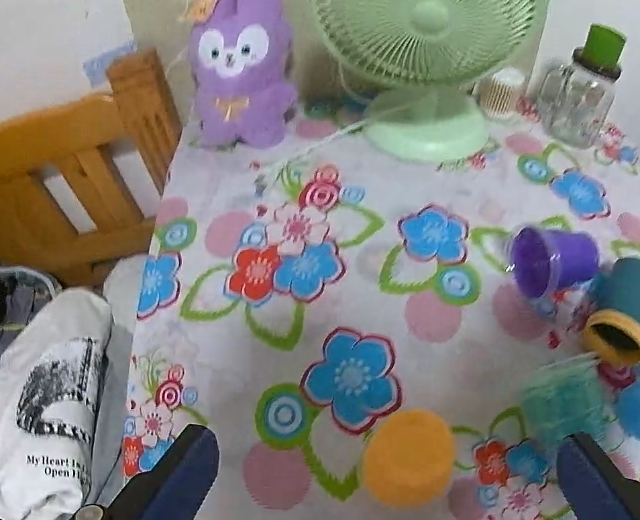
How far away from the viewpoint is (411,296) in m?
0.39

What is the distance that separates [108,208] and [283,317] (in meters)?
0.50

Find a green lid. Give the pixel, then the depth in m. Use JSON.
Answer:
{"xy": [605, 45], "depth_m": 0.387}

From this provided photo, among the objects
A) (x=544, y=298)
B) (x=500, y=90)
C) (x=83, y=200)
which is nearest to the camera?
(x=544, y=298)

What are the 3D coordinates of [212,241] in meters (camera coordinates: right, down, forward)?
(-0.122, -0.022, 0.459)

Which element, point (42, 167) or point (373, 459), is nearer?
point (373, 459)

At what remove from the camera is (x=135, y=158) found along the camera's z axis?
65.7 cm

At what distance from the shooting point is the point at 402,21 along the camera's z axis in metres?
0.32

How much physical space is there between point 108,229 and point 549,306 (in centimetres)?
76.6

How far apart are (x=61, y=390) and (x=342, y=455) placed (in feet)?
1.32

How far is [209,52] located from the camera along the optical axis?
0.46 metres

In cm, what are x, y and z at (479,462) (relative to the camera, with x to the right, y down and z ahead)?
(12.7, 16.4, 28.8)

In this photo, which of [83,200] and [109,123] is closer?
[109,123]

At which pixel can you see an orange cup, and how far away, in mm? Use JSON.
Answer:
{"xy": [409, 457], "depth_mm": 230}

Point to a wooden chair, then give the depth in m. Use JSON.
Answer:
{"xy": [45, 179], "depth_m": 0.647}

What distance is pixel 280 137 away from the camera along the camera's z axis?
551mm

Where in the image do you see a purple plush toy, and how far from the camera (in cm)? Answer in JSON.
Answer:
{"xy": [241, 62], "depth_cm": 46.6}

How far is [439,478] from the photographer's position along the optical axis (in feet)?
0.73

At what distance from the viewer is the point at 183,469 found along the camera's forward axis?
0.292 feet

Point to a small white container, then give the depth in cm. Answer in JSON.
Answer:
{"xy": [503, 95], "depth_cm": 52.4}

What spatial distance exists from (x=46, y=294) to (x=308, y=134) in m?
0.66

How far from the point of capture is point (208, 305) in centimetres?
40.8

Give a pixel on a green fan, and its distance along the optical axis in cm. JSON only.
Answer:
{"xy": [424, 25], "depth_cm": 31.8}
